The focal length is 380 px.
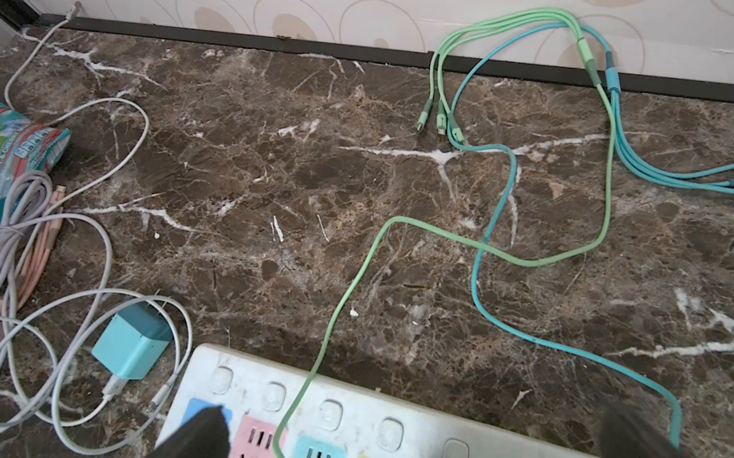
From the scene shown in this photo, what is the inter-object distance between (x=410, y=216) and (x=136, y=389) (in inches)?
10.02

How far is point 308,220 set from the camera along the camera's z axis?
34.7 centimetres

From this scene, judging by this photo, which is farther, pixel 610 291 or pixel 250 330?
pixel 250 330

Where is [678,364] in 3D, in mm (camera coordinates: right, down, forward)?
(213, 87, 236)

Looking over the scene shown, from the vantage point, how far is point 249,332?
324mm

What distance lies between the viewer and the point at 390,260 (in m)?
0.315

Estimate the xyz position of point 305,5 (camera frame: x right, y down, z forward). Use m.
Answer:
(-0.067, -0.235, 0.423)

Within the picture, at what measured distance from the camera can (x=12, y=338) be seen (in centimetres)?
37.8

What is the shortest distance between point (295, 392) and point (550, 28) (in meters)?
0.368

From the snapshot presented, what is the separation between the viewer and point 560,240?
11.20 inches

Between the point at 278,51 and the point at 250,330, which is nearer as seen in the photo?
the point at 250,330

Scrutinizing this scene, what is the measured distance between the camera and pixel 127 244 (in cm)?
38.6

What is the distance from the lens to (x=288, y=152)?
1.245 feet

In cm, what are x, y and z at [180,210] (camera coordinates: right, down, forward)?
(-17.5, -1.8, 38.6)

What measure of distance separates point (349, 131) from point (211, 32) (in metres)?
0.261

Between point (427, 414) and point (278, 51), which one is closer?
point (427, 414)

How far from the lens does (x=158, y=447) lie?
0.085 m

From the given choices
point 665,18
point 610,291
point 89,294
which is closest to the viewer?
point 610,291

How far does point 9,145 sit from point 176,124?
0.157 metres

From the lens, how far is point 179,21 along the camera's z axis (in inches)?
20.26

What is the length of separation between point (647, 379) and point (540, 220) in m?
0.126

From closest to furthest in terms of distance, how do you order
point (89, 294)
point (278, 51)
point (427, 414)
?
point (427, 414) → point (89, 294) → point (278, 51)

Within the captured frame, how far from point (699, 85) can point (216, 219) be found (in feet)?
1.530
